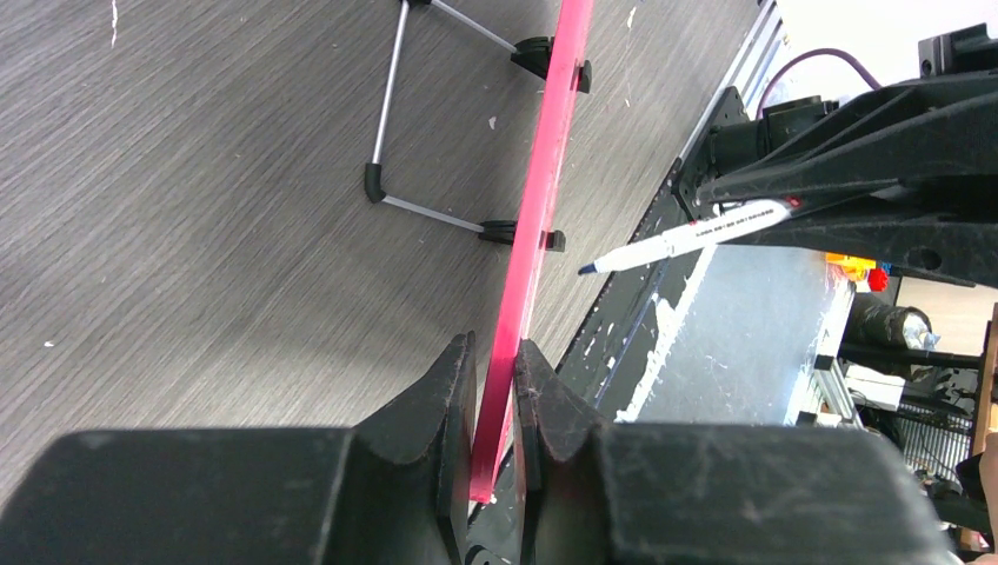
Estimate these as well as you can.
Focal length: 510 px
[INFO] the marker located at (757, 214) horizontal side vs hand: right
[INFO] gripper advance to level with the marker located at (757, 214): 6 centimetres
